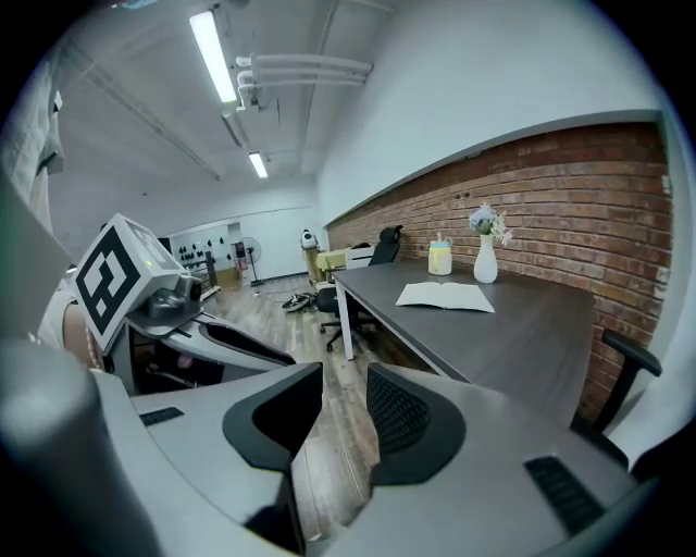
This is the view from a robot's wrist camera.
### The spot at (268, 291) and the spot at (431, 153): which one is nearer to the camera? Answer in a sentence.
Of the spot at (431, 153) and the spot at (268, 291), the one nearer the lens is the spot at (431, 153).

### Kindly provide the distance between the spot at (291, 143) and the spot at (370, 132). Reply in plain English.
Straight-line distance, the spot at (291, 143) to the spot at (370, 132): 2.27 meters.

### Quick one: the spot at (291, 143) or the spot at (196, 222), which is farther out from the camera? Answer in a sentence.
Comparing the spot at (196, 222) with the spot at (291, 143), the object at greater depth is the spot at (196, 222).

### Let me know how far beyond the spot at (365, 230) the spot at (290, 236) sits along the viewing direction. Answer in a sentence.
From the camera, the spot at (290, 236) is more distant than the spot at (365, 230) by 2.25 meters.

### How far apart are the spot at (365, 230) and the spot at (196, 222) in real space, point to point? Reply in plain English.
Straight-line distance, the spot at (365, 230) to the spot at (196, 222): 5.02 meters.

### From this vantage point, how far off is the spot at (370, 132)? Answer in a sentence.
The spot at (370, 132) has a depth from the camera of 1.39 meters.

